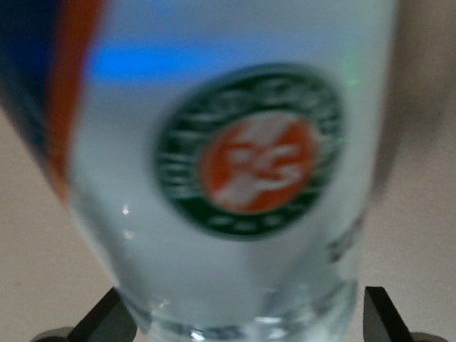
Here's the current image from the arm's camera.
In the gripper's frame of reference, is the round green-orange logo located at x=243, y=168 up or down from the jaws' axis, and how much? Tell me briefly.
Roughly 6.5 centimeters up.
